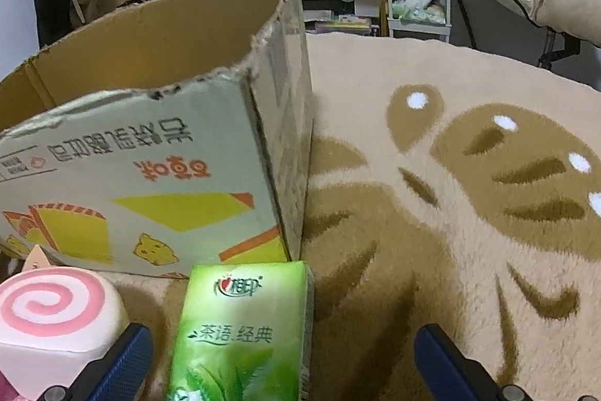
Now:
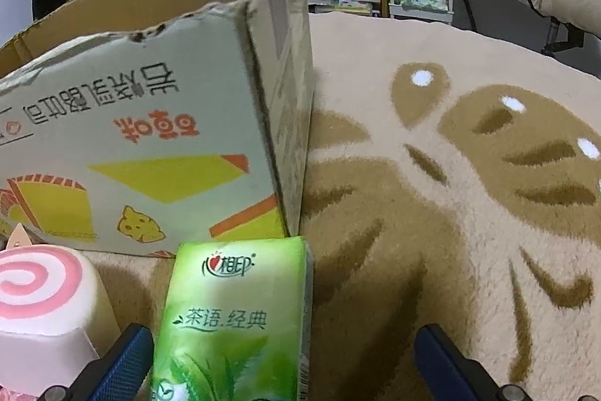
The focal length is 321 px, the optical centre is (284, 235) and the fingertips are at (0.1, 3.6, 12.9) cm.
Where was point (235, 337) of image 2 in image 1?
[244, 350]
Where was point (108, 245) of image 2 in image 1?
[124, 266]
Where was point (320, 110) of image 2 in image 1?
[319, 137]
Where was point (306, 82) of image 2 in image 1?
[306, 114]
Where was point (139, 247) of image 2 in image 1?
[153, 269]
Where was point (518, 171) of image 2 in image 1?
[507, 190]
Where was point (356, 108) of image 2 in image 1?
[354, 133]
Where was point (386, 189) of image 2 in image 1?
[381, 213]
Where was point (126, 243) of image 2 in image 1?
[141, 265]
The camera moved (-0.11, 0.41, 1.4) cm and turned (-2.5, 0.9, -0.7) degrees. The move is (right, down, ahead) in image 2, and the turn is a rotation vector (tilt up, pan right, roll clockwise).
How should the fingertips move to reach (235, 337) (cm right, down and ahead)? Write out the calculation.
Same point in image 1: (244, 350)
Lens distortion: small
Without the rotation = (244, 350) rotated by (2.5, -0.9, 0.7) degrees = (238, 334)
Disparity in x = 238 - 235 = 3 px, too small to triangulate
Depth ≈ 9.7 cm
Right of the camera ≈ -1.6 cm
Down from the camera ≈ 3.2 cm
From the fingertips = (right, down, depth) - fingertips = (-1.6, 3.2, 9.7) - (0.1, 3.6, 12.9) = (-1.7, -0.4, -3.2) cm
Between the fingers? maybe
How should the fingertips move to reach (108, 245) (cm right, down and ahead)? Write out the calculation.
Same point in image 1: (124, 266)
Lens distortion: too large to triangulate
Depth ≈ 14.7 cm
Right of the camera ≈ -9.0 cm
Down from the camera ≈ 0.5 cm
From the fingertips = (right, down, depth) - fingertips = (-9.0, 0.5, 14.7) - (0.1, 3.6, 12.9) = (-9.1, -3.1, 1.8) cm
Between the fingers? no
